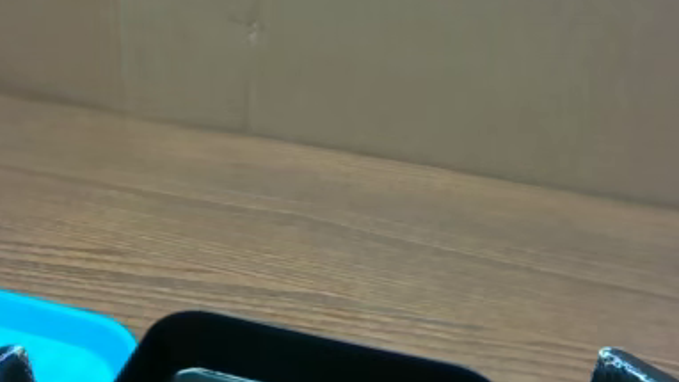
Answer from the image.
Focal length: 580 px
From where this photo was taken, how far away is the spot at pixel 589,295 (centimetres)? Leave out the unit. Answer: 45.6
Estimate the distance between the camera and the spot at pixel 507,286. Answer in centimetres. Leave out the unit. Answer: 45.3
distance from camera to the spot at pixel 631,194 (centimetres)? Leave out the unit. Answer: 61.9
